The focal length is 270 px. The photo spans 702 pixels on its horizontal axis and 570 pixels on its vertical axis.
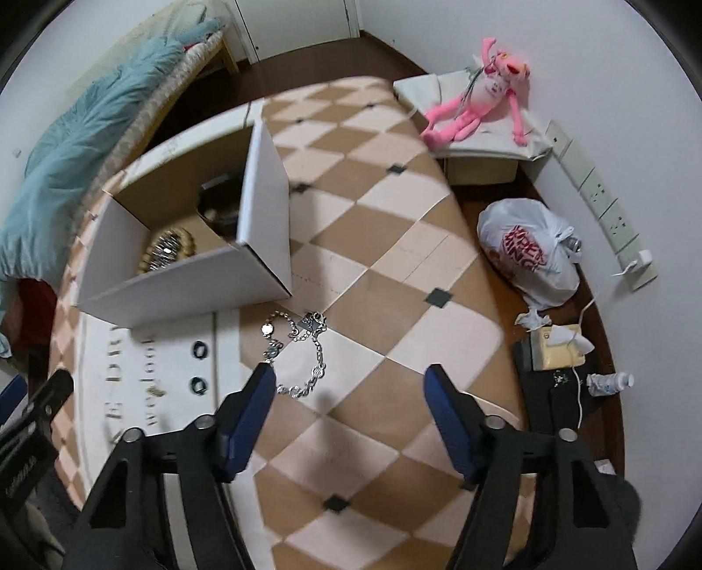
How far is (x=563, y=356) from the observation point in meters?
0.441

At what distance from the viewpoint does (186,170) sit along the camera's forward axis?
18.4 centimetres

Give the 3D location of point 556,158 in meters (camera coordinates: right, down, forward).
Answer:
(0.527, -0.355, 0.466)

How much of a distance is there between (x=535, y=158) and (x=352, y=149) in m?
0.608

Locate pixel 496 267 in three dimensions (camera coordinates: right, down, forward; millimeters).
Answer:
(360, -75, 589)

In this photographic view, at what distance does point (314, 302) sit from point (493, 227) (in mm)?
552

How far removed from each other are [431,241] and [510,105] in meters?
0.674

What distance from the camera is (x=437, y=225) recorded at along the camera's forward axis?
7.32 inches

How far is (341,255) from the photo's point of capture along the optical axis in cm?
18.9

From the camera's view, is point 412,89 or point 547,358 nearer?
point 547,358

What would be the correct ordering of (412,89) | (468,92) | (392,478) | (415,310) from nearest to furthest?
(392,478) < (415,310) < (468,92) < (412,89)

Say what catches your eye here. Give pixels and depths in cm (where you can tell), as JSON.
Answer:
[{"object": "tied white plastic bag", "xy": [526, 254], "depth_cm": 44.9}, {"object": "cloth-covered table", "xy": [395, 272], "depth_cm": 17.8}, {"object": "pink plush toy", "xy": [482, 101], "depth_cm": 51.8}, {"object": "silver chain bracelet", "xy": [298, 350]}]

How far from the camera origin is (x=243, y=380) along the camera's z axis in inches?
6.57

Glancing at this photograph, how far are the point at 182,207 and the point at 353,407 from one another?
0.239 m

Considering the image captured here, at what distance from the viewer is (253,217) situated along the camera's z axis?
0.129 m

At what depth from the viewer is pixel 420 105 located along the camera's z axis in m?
0.623

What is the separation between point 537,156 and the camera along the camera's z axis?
1.668ft

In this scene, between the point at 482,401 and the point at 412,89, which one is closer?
the point at 482,401
